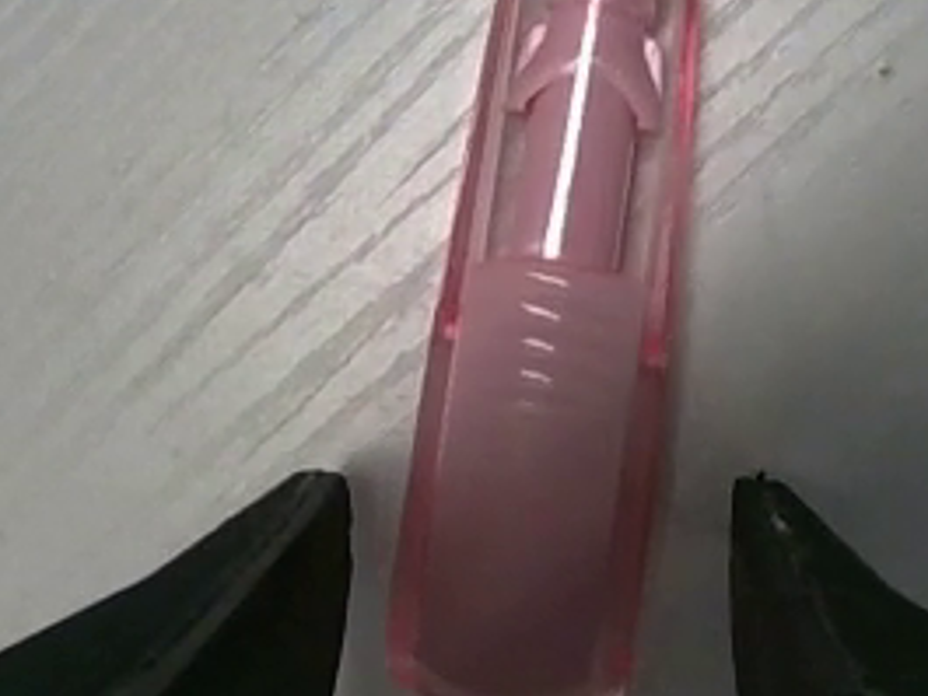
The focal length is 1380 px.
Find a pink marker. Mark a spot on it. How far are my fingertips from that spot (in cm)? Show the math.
Where the fingertips would meet: pixel (533, 507), depth ~ 14.9 cm
Pink marker: pixel (527, 515), depth ~ 14.4 cm
Forward = object depth - fingertip depth = 14.4 - 14.9 = -0.5 cm
Right of the fingertips ~ 0.0 cm
Down from the fingertips ~ 0.0 cm
Straight-line distance = sqrt(forward**2 + right**2 + down**2) = sqrt((-0.5)**2 + 0.0**2 + 0.0**2) = 0.5 cm
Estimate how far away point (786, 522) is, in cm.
12.5
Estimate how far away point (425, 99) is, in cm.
15.1
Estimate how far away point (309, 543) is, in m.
0.13
